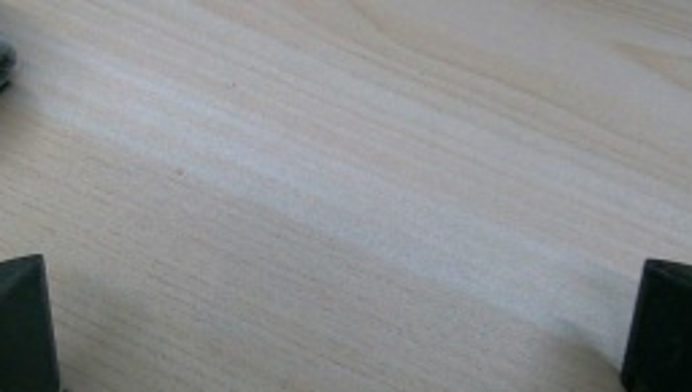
> For this image, determine the depth of the point at <85, 174>. Tell me briefly.
The range from the camera to the point at <85, 174> is 11.0 centimeters.
> i need the depth for the point at <528, 247>
Tell me briefly.
Measured from the camera, the point at <528, 247> is 11.0 centimeters away.
> The point at <506, 231> further away than the point at <650, 328>? Answer yes or no.
yes
> How far apart, point to point, are the point at <336, 371> and the point at <374, 279>? Tell me briefly.
The distance separating the point at <336, 371> and the point at <374, 279> is roughly 1.8 centimeters.
> Distance of the point at <14, 333> from the lens? Tell me briefly.
Along the camera's viewing axis, the point at <14, 333> is 6.6 centimeters out.
> From this vantage point, how far off is the point at <374, 279>? Tell me briefly.
The distance between the lens and the point at <374, 279> is 10.4 centimeters.
> Estimate how far from the lens the point at <336, 371> is. Tell me briefly.
The estimated depth of the point at <336, 371> from the camera is 9.6 centimeters.
